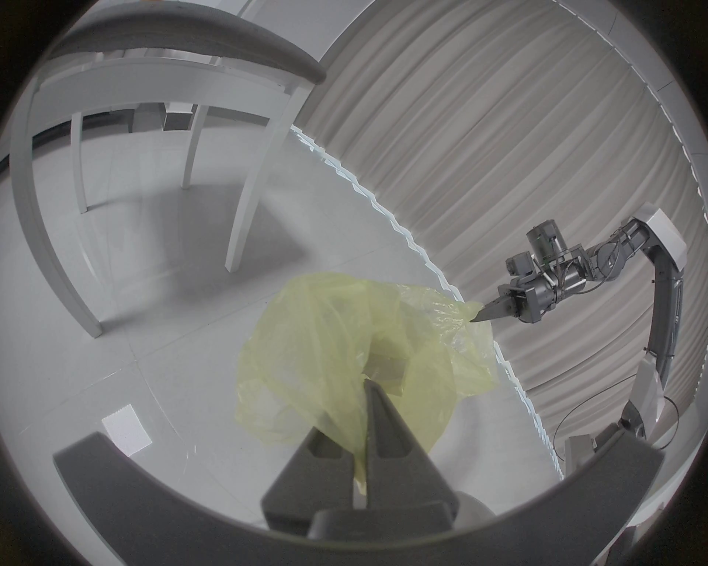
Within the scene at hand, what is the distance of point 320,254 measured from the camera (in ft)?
2.165

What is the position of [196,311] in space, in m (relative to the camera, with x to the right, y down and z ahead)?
(-0.324, 0.056, 0.317)

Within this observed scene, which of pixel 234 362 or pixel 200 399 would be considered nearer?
pixel 200 399

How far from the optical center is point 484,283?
3.837ft

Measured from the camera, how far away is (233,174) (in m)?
0.623

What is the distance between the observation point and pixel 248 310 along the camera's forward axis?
39.4cm

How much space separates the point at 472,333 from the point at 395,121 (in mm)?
1582

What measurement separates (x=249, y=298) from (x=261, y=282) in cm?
6.0

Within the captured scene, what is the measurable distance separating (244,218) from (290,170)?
815mm

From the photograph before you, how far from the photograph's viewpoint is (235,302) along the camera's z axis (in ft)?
1.259

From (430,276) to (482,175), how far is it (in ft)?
2.488

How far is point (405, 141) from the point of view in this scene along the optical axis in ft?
3.767

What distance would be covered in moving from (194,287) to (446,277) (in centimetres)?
140.2

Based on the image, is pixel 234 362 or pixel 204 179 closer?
pixel 234 362

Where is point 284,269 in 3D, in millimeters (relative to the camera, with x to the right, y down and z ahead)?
(-204, -43, 525)

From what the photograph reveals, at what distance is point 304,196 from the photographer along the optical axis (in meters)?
0.844

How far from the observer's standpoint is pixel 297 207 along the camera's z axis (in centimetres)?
75.2

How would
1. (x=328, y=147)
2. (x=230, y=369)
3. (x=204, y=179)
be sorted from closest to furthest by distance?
(x=230, y=369) < (x=204, y=179) < (x=328, y=147)

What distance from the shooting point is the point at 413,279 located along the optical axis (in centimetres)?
101.0

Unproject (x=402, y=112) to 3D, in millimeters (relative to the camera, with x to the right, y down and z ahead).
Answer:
(347, -1268, 1087)

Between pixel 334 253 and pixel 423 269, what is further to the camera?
pixel 423 269

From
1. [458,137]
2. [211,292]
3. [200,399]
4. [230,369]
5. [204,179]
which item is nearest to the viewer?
[200,399]

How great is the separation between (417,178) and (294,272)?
3.772 feet
